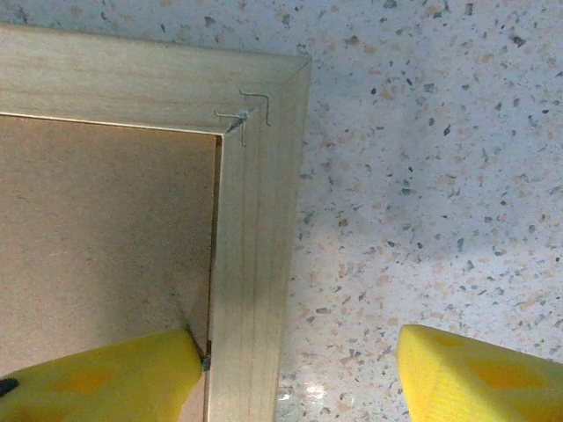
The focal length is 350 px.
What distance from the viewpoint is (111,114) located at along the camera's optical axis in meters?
0.075

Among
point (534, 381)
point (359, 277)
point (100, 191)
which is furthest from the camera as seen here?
point (359, 277)

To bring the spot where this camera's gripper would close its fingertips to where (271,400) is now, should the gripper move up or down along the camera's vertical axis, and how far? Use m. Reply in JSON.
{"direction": "down", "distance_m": 0.020}

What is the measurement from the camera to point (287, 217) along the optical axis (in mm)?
86

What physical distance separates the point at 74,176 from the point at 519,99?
0.131 meters

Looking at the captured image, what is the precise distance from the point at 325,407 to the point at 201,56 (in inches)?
4.69

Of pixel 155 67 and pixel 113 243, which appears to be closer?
pixel 155 67

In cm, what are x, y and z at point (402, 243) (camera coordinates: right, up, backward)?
(3.9, -0.9, -11.2)

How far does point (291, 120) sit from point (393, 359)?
0.302ft

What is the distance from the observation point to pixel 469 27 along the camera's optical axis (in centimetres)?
10.0

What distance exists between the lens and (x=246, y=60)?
76 mm

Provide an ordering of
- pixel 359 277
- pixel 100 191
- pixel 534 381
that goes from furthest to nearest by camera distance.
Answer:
pixel 359 277 > pixel 100 191 > pixel 534 381

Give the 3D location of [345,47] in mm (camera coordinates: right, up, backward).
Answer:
(18, 48, -98)

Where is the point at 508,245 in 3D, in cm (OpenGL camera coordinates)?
(7.7, -1.1, -11.6)

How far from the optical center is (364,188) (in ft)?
0.352

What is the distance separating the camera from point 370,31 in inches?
3.84

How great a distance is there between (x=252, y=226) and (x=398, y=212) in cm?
5.0

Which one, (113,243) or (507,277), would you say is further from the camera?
(507,277)

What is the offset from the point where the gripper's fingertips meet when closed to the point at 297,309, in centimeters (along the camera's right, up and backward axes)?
(0.4, 0.3, -2.1)

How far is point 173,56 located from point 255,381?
87 mm

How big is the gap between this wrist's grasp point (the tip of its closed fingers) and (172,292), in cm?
3.6

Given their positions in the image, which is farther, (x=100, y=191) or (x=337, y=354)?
(x=337, y=354)

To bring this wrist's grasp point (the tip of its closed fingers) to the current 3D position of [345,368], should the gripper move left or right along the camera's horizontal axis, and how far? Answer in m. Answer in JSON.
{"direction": "right", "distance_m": 0.021}

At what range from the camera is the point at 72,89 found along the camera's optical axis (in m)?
0.073

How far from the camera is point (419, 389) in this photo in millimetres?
80

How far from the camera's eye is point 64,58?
7.2 cm

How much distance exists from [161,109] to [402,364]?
0.086 meters
